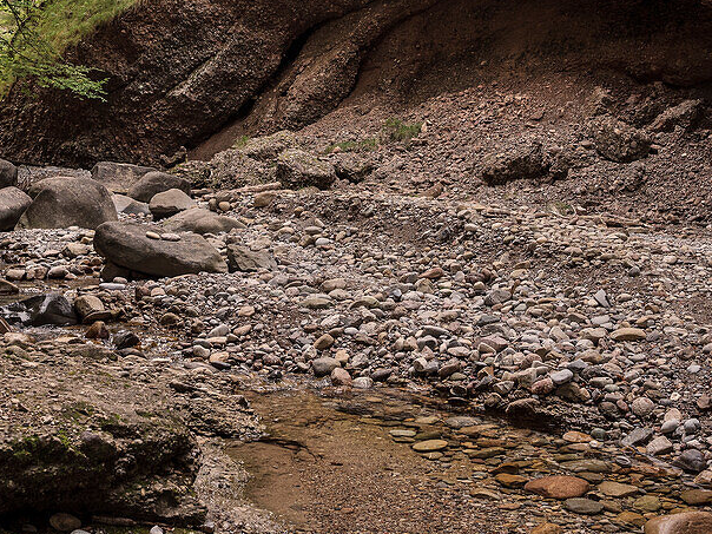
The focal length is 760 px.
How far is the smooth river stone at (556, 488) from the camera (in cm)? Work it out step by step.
Edge pixels: (524, 487), (588, 487)
Actual size ≈ 31.4 cm
Size in the image = 588 - 524 = 64 px
Distance from the camera = focal length * actual size / size in the image = 760 * 31.4 / 64 = 372.9 cm
